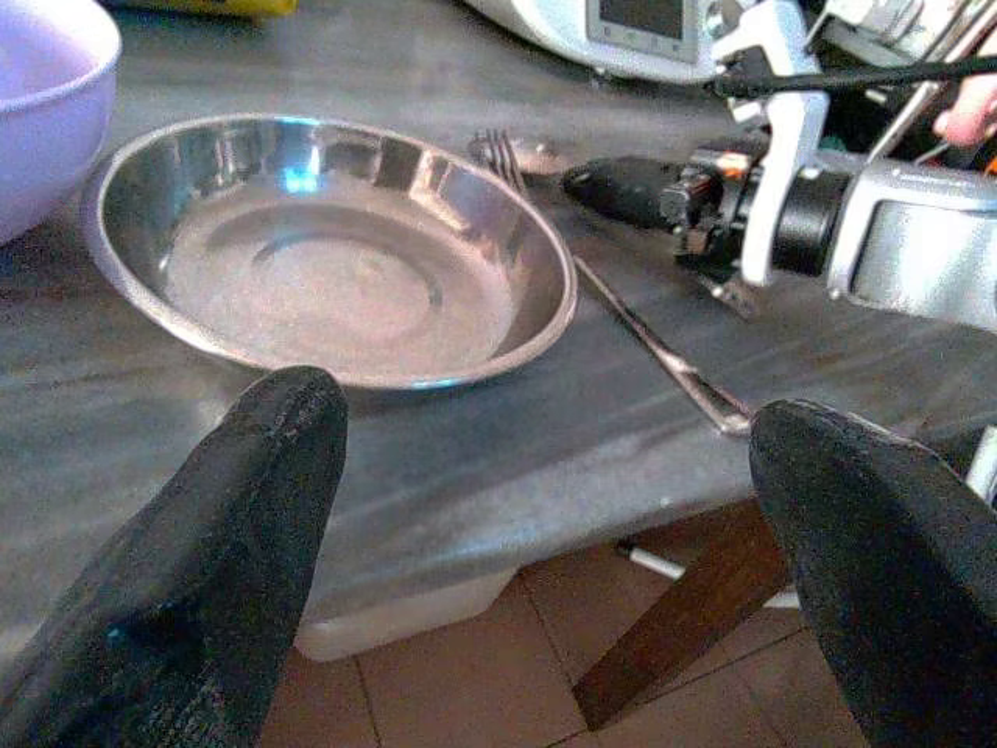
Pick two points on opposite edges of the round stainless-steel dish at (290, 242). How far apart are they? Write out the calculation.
Physical span ≈ 16.2 cm
Endpoints: (83, 200), (576, 300)
Span in the image = √((576 − 83)² + (300 − 200)²) = 503 px
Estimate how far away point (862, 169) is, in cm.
26.7
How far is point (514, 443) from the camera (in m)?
0.219
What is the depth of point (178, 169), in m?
0.225
